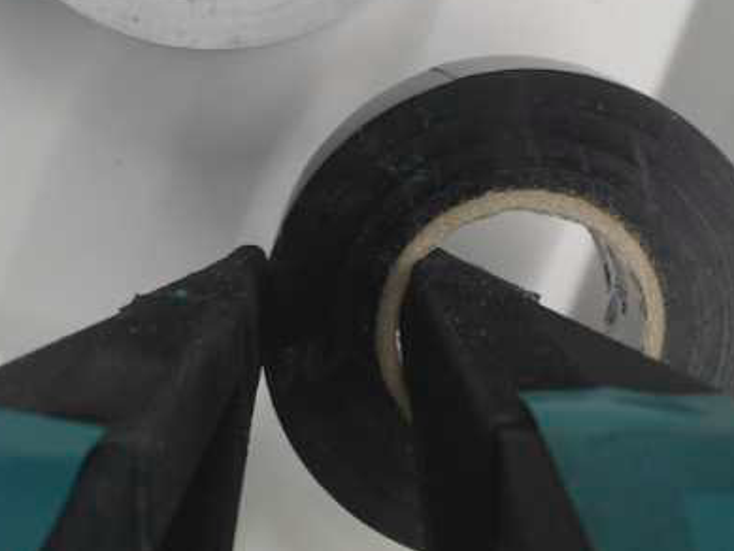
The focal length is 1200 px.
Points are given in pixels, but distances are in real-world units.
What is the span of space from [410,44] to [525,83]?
63 mm

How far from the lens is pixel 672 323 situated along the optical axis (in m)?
0.135

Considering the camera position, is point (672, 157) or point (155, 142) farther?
point (155, 142)

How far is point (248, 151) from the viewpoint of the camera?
0.633ft

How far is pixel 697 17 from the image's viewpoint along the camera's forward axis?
0.192 metres

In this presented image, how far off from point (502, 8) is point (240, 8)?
4.5cm

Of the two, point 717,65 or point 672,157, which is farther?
point 717,65

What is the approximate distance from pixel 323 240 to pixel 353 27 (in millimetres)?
64

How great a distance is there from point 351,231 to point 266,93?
0.204 feet

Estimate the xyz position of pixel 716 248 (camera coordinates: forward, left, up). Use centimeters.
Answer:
(13.4, -3.9, 0.3)

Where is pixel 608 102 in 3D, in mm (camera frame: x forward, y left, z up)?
(131, -26, 19)

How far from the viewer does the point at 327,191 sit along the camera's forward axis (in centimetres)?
13.5

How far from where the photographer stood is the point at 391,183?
0.439 ft

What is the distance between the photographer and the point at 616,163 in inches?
5.20

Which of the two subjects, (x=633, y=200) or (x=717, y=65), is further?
(x=717, y=65)

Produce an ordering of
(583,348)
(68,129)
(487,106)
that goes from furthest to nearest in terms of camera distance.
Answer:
(68,129)
(487,106)
(583,348)

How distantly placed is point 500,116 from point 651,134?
0.65 inches

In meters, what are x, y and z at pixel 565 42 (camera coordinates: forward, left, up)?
(0.192, -0.032, 0.037)

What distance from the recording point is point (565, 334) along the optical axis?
0.106 m

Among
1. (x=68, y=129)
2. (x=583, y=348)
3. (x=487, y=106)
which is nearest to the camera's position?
(x=583, y=348)

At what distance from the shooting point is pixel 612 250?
0.138 m

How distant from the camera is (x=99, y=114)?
0.190 meters

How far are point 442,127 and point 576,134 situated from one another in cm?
1.5
